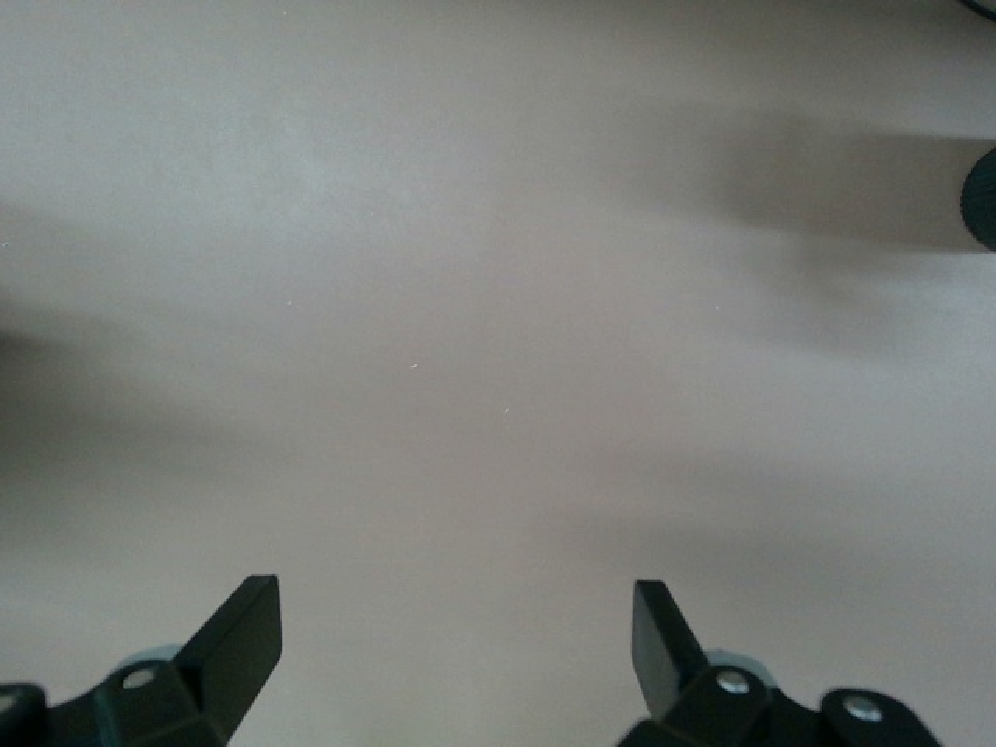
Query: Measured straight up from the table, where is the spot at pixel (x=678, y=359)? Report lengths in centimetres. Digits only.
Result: 0.0
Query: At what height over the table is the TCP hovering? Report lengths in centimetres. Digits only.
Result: 40.8
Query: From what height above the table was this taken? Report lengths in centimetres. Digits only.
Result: 56.1
